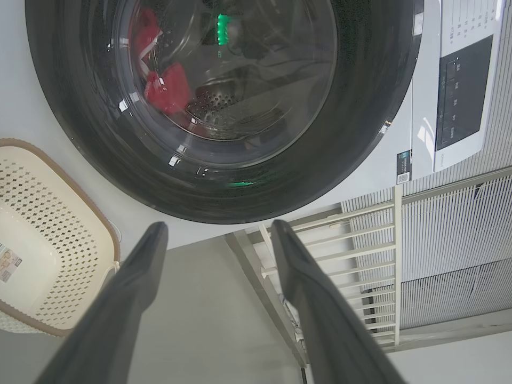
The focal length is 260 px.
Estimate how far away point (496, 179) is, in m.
1.448
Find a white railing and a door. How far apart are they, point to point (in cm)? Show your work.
White railing: at (397, 263), depth: about 193.1 cm
Door: at (357, 134), depth: about 37.3 cm
Gap in the image plane: about 126.6 cm
Depth gap = 193.1 - 37.3 = 155.8 cm
Straight-line distance = sqrt(gap in the image plane^2 + depth gap^2) = sqrt(126.6^2 + 155.8^2) = 200.8 cm
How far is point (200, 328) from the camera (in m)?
1.076
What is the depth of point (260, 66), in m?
0.414
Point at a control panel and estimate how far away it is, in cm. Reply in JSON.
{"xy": [461, 90], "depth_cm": 37.6}
